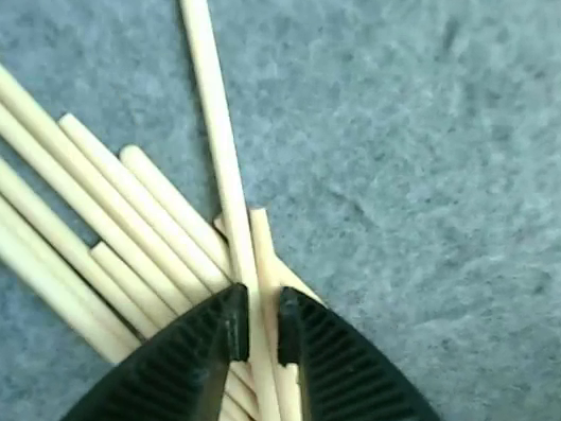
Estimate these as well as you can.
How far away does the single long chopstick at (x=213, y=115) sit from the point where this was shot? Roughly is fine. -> About 4 inches.
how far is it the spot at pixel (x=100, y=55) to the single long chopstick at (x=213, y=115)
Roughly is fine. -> About 1 inch.
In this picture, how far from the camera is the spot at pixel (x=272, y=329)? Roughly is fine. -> About 5 inches.
